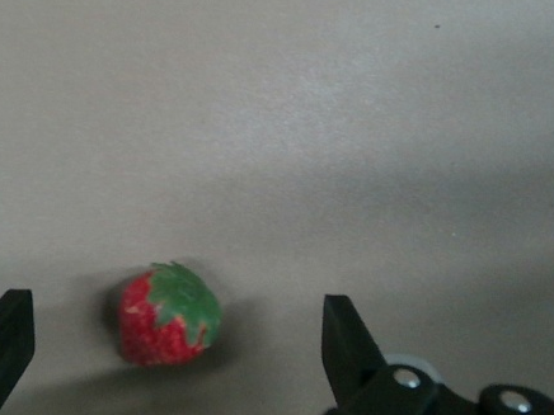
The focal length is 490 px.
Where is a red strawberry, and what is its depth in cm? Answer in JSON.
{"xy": [170, 314], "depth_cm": 14.9}
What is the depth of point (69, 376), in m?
0.168
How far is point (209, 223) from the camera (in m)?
0.184
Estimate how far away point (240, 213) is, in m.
0.186
